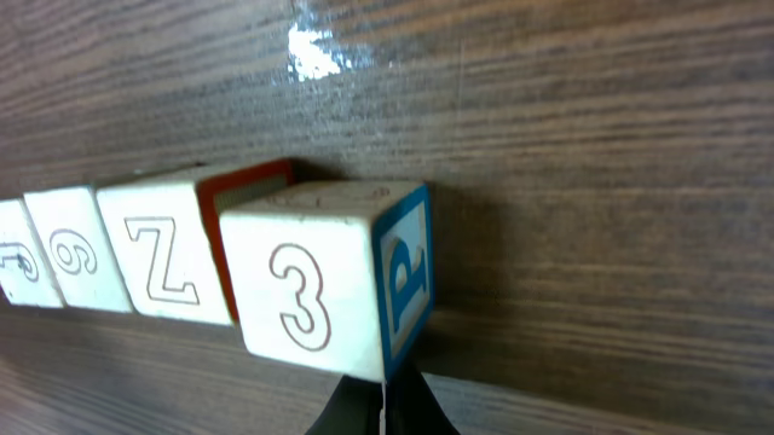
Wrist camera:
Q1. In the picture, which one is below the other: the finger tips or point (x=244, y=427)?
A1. point (x=244, y=427)

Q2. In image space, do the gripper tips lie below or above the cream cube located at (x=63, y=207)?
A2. below

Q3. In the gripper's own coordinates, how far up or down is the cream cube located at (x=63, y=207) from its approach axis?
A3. 1.4 in up

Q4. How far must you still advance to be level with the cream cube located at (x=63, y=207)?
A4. roughly 0.3 in

